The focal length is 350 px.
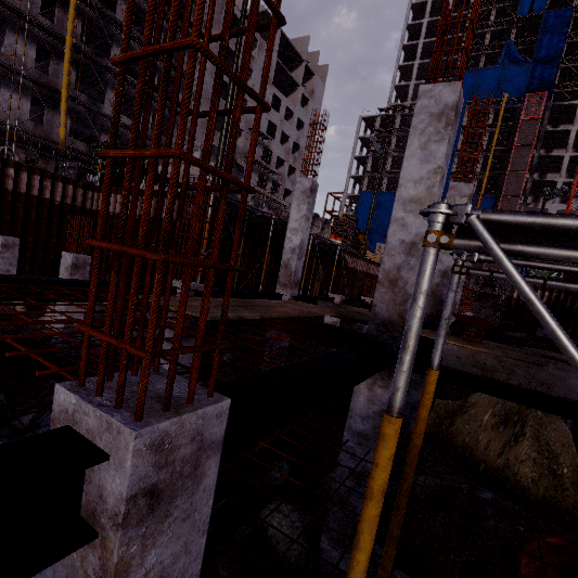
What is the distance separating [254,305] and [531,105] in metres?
70.2

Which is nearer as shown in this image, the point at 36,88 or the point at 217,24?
the point at 36,88

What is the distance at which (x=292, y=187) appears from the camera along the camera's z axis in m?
64.0

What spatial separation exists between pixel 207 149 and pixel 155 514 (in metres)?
1.63

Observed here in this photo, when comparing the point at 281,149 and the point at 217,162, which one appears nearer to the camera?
the point at 217,162

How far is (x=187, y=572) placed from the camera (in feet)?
5.86

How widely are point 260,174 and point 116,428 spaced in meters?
60.2

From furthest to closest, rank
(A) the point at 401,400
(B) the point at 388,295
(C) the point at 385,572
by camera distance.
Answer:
(B) the point at 388,295, (C) the point at 385,572, (A) the point at 401,400

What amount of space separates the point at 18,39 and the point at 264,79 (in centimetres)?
3718

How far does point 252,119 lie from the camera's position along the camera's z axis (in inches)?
2024

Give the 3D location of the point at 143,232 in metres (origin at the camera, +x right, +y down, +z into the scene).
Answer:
(-0.61, -0.23, 1.45)

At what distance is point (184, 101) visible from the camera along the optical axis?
1.35 meters

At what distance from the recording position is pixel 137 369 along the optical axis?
1891 millimetres

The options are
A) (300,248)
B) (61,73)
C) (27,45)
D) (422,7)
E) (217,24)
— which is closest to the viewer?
(300,248)

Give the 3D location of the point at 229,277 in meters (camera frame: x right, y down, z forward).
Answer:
(-0.31, -0.06, 1.77)

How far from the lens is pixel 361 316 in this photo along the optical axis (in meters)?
8.88

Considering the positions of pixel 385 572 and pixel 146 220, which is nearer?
pixel 146 220

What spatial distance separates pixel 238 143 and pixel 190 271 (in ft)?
179

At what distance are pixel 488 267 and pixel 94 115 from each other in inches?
2325

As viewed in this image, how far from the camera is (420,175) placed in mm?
5684

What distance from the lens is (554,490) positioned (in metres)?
9.19

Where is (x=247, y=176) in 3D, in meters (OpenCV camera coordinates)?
(-0.21, -0.55, 1.74)

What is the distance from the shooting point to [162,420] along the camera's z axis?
4.81ft
